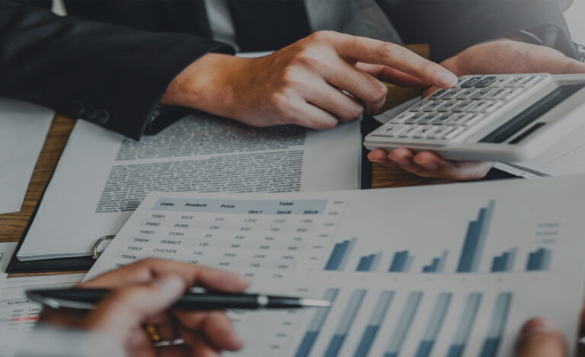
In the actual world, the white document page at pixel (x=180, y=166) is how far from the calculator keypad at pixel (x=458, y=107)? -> Roughly 196 millimeters
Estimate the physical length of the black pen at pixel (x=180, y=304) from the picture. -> Roughly 142 millimeters
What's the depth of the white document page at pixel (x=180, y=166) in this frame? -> Roughly 563 millimeters
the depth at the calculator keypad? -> Roughly 485 millimeters
